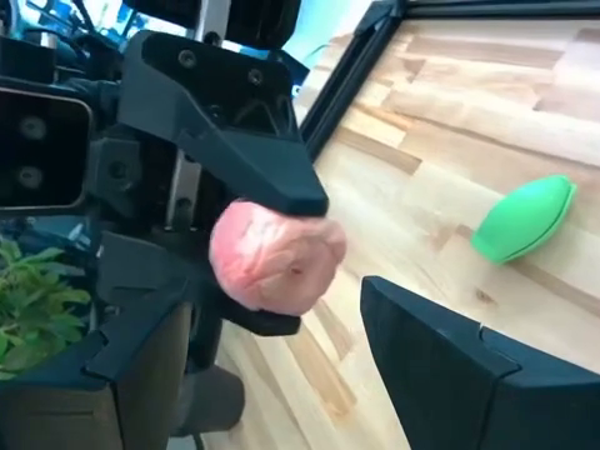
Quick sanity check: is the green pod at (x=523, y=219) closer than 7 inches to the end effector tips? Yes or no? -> no
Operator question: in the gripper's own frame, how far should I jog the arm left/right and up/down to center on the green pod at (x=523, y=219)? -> right: 8.7 inches / down: 2.3 inches
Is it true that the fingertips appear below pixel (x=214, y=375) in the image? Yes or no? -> no
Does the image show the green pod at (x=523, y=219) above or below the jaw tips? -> above
